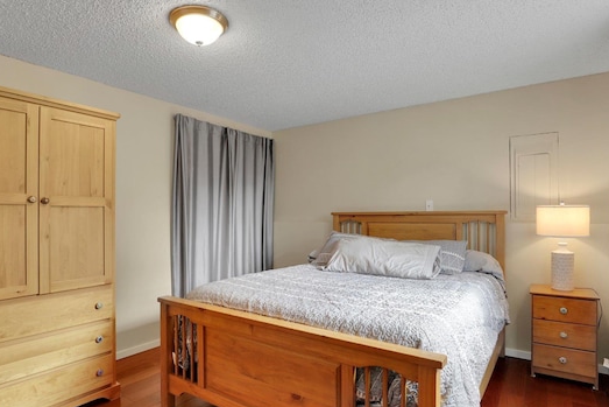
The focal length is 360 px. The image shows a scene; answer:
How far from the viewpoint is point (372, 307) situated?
1.77m

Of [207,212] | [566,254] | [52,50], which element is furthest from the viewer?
[207,212]

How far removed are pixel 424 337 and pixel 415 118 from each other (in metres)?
2.60

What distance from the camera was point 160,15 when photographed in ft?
6.18

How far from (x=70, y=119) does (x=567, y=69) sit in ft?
11.2

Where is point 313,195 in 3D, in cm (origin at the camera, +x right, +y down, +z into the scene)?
(10, -9, 420)

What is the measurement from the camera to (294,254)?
4.32 metres

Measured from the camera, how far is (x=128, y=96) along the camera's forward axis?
3.00 m

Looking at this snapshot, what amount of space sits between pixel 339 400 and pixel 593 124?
2.83 metres

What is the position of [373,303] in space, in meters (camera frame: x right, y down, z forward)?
(0.35, 0.51, 1.84)

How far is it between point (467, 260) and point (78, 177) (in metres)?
2.84

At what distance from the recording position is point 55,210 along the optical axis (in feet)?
6.57

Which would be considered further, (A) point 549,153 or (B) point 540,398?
(A) point 549,153

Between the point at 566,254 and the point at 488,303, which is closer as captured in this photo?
the point at 488,303

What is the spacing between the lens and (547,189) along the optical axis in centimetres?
298

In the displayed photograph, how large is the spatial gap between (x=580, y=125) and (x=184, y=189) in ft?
10.9

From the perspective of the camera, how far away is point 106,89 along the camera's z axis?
285 cm

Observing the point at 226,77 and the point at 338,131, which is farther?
the point at 338,131

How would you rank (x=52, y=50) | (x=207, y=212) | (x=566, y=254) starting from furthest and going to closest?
1. (x=207, y=212)
2. (x=566, y=254)
3. (x=52, y=50)

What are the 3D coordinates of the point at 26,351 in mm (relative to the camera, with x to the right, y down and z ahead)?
(-1518, 806, 1847)

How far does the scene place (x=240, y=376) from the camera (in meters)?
1.79

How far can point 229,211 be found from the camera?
3.84 m

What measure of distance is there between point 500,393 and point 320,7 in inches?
103
